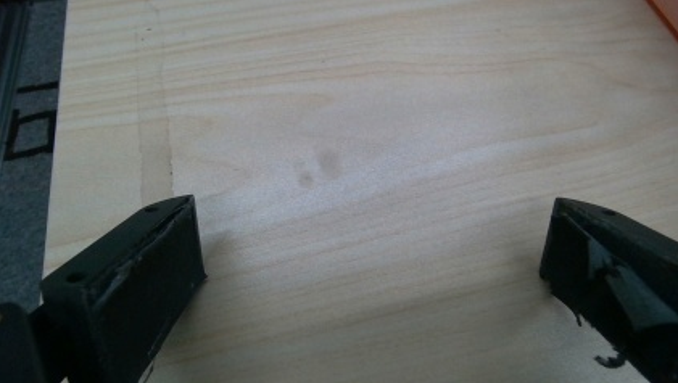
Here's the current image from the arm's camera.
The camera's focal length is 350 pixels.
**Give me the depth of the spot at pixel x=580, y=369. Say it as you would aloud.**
Eighty-eight millimetres.

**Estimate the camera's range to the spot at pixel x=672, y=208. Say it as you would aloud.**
One hundred four millimetres.

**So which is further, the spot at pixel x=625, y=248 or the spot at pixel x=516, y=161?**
The spot at pixel x=516, y=161.

